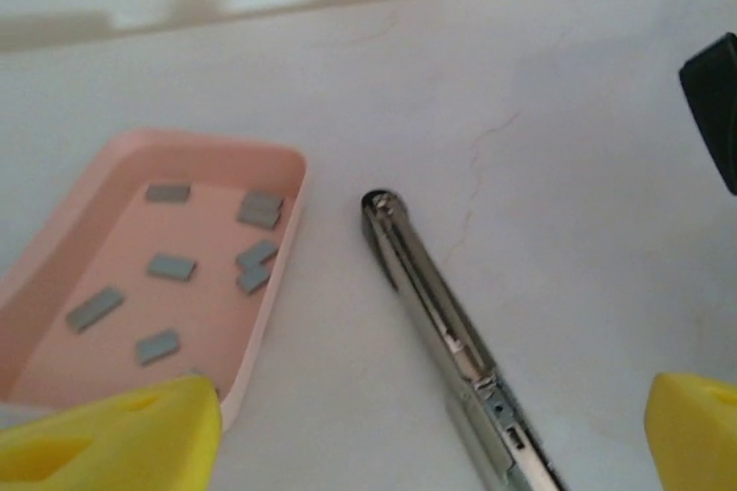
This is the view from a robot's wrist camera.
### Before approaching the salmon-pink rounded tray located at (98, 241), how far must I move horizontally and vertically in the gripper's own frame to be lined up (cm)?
left by 20.6 cm and down by 8.6 cm

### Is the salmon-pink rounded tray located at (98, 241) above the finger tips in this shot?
yes

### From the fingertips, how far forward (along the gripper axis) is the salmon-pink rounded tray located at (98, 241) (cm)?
20.9 cm

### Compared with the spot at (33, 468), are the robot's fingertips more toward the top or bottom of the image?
top

